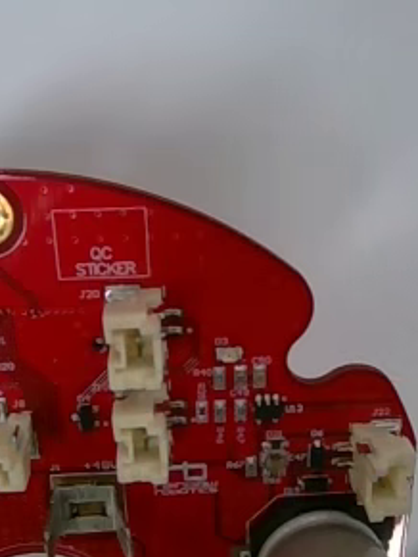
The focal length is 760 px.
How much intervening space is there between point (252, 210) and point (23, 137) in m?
0.037

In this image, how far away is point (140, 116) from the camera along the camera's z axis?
118 mm

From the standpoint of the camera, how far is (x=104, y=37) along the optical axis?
114 mm

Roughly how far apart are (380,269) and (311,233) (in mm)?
14

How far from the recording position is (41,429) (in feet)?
0.287

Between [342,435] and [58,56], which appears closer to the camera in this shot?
[342,435]

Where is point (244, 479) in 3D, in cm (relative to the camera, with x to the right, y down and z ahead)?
(0.4, 2.5, 9.1)

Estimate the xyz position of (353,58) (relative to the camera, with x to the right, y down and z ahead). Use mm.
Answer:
(23, -34, 122)

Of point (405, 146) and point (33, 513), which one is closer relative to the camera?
point (33, 513)

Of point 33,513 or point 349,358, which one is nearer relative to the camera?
point 33,513

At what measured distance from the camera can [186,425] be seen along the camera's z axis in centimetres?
8.8

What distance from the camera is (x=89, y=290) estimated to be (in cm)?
8.3

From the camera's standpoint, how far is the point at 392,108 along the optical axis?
0.125 m

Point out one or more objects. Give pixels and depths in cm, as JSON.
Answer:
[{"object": "circuit board", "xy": [66, 421], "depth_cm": 8.7}]

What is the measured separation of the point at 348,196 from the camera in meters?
0.127

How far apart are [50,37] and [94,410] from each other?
0.057 m

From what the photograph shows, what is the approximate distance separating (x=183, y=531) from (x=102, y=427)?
0.018 meters

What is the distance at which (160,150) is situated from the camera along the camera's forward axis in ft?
0.392
